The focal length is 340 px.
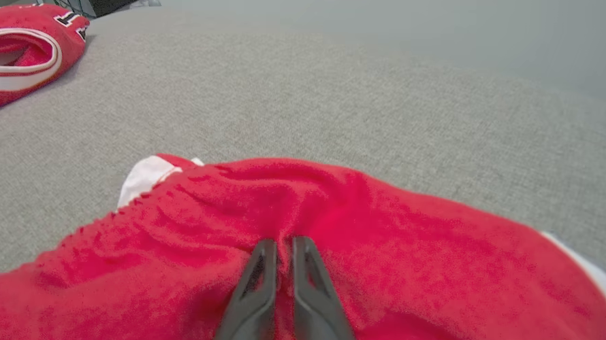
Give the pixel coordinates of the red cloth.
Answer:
[116,299]

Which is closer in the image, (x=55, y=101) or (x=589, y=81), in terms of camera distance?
(x=55, y=101)

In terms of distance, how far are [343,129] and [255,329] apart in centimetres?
13.7

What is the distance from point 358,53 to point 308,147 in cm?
13.1

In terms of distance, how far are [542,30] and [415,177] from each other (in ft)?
1.349

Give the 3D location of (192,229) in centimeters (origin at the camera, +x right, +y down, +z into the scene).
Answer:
(-3.7, 2.0, 10.7)

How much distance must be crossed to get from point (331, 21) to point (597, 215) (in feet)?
1.769

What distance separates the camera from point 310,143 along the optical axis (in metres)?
0.180

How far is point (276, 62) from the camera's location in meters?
0.263

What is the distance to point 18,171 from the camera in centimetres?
18.3

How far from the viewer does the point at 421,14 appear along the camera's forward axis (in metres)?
0.515

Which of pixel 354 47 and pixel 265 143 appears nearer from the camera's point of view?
pixel 265 143

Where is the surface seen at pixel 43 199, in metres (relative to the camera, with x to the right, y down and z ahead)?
(-0.134, 0.015, 0.162)

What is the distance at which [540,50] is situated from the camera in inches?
17.96

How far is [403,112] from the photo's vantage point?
199 millimetres

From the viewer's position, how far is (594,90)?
446 mm

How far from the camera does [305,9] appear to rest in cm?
61.8
